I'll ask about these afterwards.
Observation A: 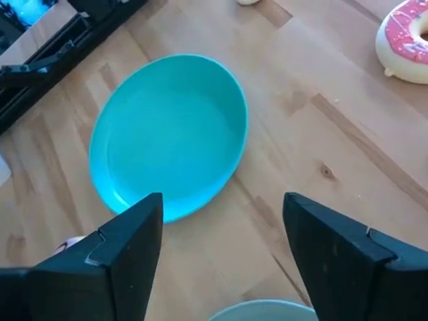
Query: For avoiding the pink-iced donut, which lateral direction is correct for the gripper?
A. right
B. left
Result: B
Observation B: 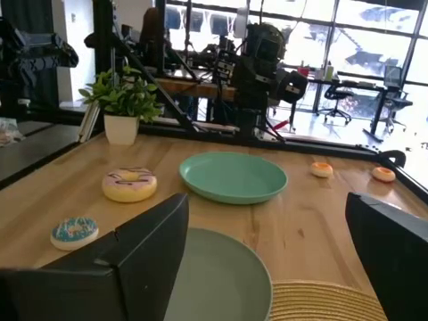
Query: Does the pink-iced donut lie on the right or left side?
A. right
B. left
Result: B
